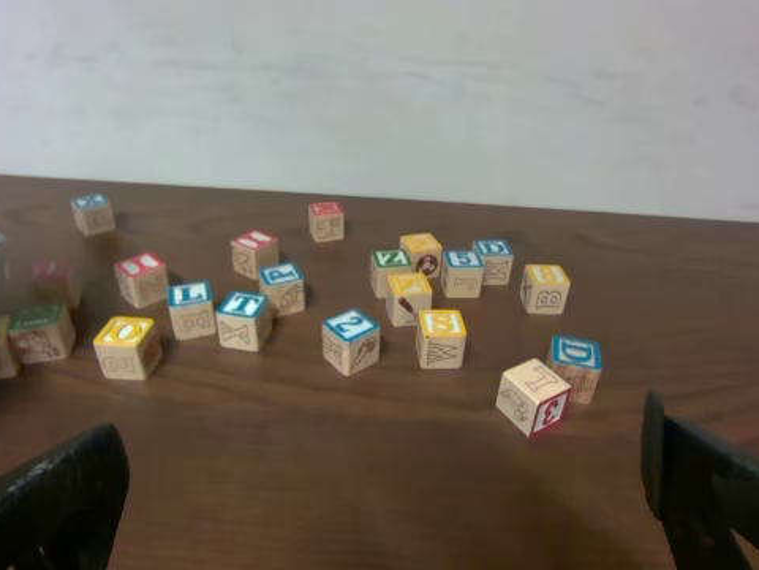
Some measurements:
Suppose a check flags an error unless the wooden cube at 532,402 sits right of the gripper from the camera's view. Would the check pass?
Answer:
Yes
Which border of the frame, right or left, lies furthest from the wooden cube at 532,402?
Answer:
Left
